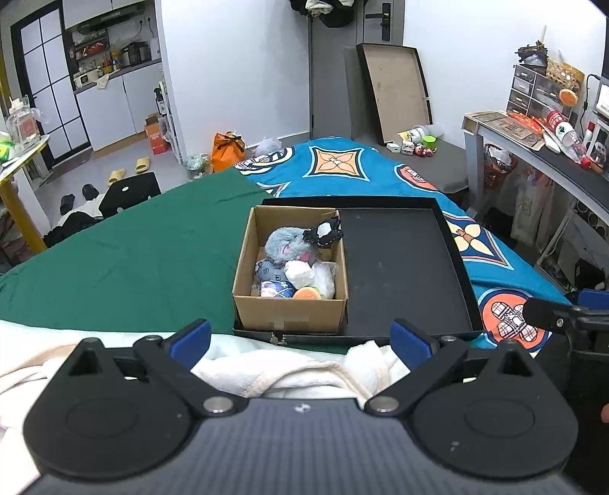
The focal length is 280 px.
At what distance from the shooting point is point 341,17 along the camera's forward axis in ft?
3.552

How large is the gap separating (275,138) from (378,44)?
95.1cm

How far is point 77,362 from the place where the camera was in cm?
6.6

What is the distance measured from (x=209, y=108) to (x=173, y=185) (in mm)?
523

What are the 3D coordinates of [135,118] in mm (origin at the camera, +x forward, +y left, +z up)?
(2129, 1567, 1278)

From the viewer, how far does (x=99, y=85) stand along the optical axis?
67.35 inches

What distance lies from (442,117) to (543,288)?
2.900 feet

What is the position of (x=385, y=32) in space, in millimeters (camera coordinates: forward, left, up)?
(997, -400, 1048)

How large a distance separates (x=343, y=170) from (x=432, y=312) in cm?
48.6

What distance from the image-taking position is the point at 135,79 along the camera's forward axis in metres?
1.892

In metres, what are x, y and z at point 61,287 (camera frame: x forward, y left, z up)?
(0.504, 0.582, -0.083)

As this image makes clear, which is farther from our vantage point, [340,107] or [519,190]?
[340,107]

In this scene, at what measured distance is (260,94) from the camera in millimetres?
1578

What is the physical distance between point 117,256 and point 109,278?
0.069 meters

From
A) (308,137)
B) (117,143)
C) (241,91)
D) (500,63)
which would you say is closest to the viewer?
(500,63)

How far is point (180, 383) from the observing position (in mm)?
65

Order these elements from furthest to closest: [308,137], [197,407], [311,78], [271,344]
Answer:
[308,137] > [311,78] > [271,344] > [197,407]

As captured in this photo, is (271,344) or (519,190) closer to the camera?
(271,344)

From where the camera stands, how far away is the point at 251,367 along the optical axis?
0.316m

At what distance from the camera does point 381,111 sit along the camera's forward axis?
3.037 feet

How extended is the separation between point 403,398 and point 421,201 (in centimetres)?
63.2

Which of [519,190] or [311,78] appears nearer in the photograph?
[519,190]

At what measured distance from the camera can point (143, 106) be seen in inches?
82.43
